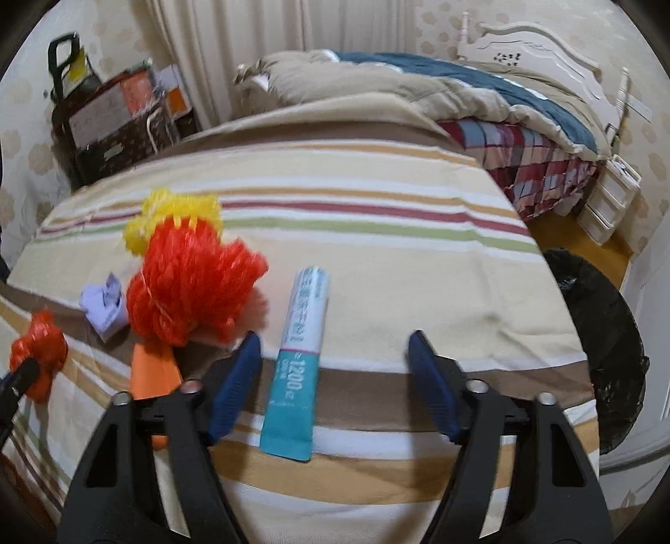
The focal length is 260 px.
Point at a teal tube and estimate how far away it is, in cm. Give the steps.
Pixel: (300, 360)
Endpoints: (276, 361), (319, 365)
Size in the image = sqrt((319 - 276)^2 + (365 - 361)^2) = 43 px
Actual size ≈ 2.0 cm
Depth = focal length * actual size / size in the image = 260 * 2.0 / 43 = 12.1 cm
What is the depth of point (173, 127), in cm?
113.0
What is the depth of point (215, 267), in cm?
10.7
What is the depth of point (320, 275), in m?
0.138
